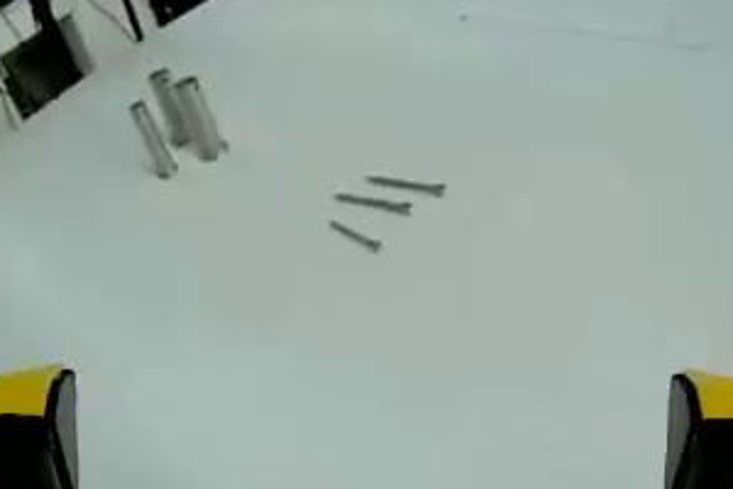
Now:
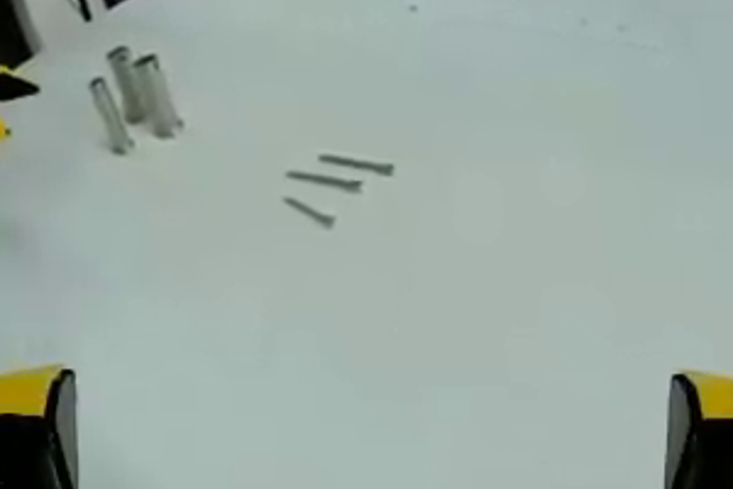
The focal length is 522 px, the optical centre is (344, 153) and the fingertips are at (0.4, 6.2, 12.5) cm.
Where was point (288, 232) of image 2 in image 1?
[333, 256]
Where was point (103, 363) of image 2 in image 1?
[139, 378]
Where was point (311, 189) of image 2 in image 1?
[359, 212]
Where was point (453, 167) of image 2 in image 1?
[500, 183]
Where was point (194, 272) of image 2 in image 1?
[235, 296]
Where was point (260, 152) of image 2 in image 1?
[306, 173]
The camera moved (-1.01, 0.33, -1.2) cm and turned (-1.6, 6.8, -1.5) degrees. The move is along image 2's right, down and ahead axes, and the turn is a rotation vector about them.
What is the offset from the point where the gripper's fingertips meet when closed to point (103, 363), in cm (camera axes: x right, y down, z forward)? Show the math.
Same point in image 1: (139, 378)
Lens distortion: too large to triangulate
Depth: about 23.2 cm
Right of the camera: about -12.4 cm
Down from the camera: about 10.8 cm
From the fingertips = (right, down, depth) - fingertips = (-12.4, 10.8, 23.2) - (0.4, 6.2, 12.5) = (-12.8, 4.6, 10.7) cm
Would closing now pinch that exact spot? no
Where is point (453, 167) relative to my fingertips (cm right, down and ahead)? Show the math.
Same point in image 1: (500, 183)
Lens distortion: too large to triangulate
Depth: about 32.4 cm
Right of the camera = (x - centre x) * depth / focal length = (453 - 344) * 32.4 / 522 = 6.8 cm
Down from the camera = (y - centre y) * depth / focal length = (167 - 153) * 32.4 / 522 = 0.9 cm
From the fingertips = (right, down, depth) - fingertips = (6.8, 0.9, 32.4) - (0.4, 6.2, 12.5) = (6.4, -5.3, 19.9) cm
Would closing now pinch that exact spot? no
